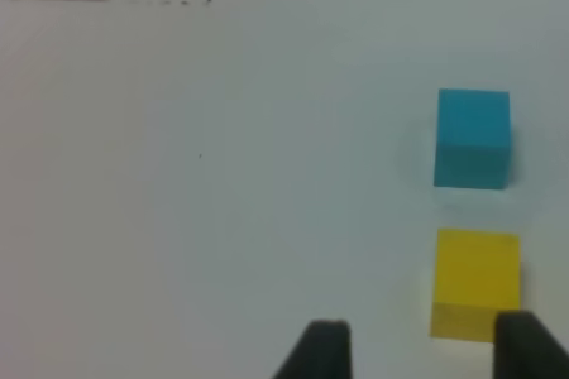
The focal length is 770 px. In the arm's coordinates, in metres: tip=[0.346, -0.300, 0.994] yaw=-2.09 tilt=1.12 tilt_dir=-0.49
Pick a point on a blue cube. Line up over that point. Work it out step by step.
Blue cube: at (474, 138)
Going straight down, the gripper lands: below the image
Error right in the image ≈ 0.039 m
Error up in the image ≈ 0.217 m
Image right, in the arm's axes = (cos(yaw), sin(yaw)) = (cos(-2.09), sin(-2.09)) = (-0.496, -0.868)
Image up, in the arm's axes = (-sin(yaw), cos(yaw)) = (0.868, -0.496)
Move = error right * image right + error up * image up = 0.039 * (-0.496, -0.868) + 0.217 * (0.868, -0.496) = (0.169, -0.141) m
Target = tip + move = (0.346, -0.300) + (0.169, -0.141) = (0.515, -0.441) m
Length of the move = sqrt(0.169^2 + (-0.141)^2) = 0.220 m
Already lined up (within 0.02 m)? 0.220 >= 0.02, so no
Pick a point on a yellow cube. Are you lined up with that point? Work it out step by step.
Yellow cube: at (477, 281)
Going straight down, the gripper lands: below the image
Error right in the image ≈ 0.033 m
Error up in the image ≈ 0.134 m
Image right, in the arm's axes = (cos(yaw), sin(yaw)) = (cos(-2.09), sin(-2.09)) = (-0.496, -0.868)
Image up, in the arm's axes = (-sin(yaw), cos(yaw)) = (0.868, -0.496)
Move = error right * image right + error up * image up = 0.033 * (-0.496, -0.868) + 0.134 * (0.868, -0.496) = (0.100, -0.095) m
Target = tip + move = (0.346, -0.300) + (0.100, -0.095) = (0.446, -0.395) m
Length of the move = sqrt(0.100^2 + (-0.095)^2) = 0.138 m
Lined up (within 0.02 m)? 0.138 >= 0.02, so no
